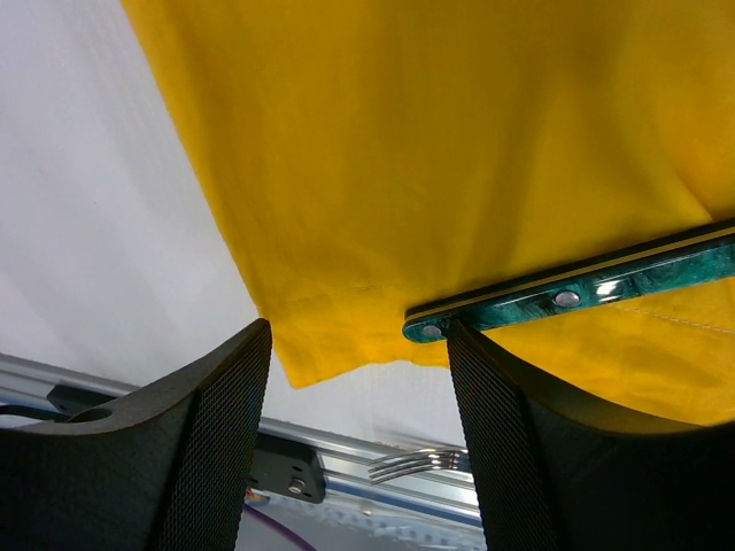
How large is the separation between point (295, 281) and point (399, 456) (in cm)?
14.0

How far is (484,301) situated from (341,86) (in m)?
0.075

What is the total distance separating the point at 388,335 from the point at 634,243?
0.083 metres

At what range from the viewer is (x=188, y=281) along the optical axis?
0.622 ft

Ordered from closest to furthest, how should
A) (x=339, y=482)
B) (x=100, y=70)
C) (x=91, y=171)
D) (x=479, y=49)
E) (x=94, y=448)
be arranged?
(x=94, y=448) < (x=479, y=49) < (x=100, y=70) < (x=91, y=171) < (x=339, y=482)

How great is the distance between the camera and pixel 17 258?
0.706ft

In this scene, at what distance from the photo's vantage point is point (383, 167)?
0.388 ft

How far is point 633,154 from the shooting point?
0.328 ft

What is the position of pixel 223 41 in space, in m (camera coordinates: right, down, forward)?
(-0.034, -0.055, 0.104)

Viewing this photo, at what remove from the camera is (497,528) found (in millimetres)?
99

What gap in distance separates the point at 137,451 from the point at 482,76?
0.314 ft

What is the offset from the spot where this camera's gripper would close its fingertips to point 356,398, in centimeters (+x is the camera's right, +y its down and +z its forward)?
(-0.2, 4.0, 6.9)

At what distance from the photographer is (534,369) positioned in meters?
0.103

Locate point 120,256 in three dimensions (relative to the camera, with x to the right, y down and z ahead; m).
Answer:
(-0.106, -0.009, 0.190)

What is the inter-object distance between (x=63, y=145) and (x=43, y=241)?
0.067 m

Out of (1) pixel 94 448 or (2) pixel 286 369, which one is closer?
(1) pixel 94 448

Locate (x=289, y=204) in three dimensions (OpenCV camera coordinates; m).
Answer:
(-0.023, -0.021, 0.130)

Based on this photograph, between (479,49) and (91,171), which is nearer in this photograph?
(479,49)

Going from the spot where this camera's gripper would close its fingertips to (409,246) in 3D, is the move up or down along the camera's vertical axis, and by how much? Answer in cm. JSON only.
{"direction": "up", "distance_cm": 2.8}

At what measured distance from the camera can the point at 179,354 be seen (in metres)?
0.236

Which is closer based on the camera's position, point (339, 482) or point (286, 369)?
point (286, 369)

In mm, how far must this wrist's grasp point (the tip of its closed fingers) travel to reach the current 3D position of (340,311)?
11

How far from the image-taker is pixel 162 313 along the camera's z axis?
213 millimetres

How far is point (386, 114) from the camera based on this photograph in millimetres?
109

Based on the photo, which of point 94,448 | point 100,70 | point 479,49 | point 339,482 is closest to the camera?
point 94,448

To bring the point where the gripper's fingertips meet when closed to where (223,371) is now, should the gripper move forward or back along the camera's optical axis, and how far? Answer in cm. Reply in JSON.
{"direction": "back", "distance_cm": 4.8}

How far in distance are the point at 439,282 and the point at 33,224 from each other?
0.575ft
